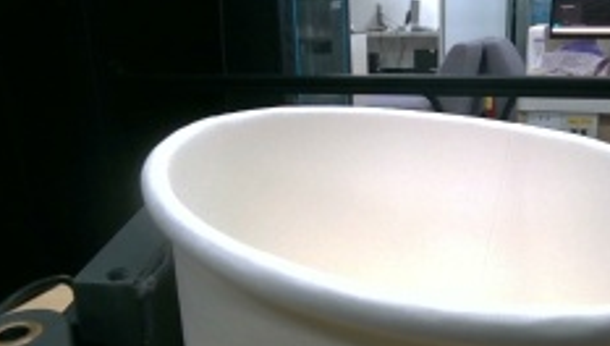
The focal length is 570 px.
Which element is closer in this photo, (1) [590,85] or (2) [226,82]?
(1) [590,85]

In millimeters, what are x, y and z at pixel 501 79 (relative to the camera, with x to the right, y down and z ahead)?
(373, -177, 1047)

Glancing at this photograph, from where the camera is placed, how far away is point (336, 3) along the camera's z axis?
1.866m

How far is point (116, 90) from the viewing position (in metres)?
1.419

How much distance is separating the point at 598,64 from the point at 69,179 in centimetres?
138.2

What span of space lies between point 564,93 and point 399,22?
13.263 ft

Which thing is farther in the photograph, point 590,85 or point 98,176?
point 98,176

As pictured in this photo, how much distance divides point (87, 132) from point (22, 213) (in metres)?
0.228

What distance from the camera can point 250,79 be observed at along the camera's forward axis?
129.1 cm

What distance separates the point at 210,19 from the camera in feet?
4.575

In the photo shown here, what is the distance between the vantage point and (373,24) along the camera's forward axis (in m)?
4.975

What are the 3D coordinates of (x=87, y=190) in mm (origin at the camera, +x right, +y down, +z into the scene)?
(-520, 42, 1442)

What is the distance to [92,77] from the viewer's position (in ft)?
4.444

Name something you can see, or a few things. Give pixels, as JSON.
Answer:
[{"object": "white paper cup", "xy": [443, 300]}]

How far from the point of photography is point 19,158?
1.332 m

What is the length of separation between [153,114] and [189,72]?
5.61 inches

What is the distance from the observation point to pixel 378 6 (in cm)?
490.2
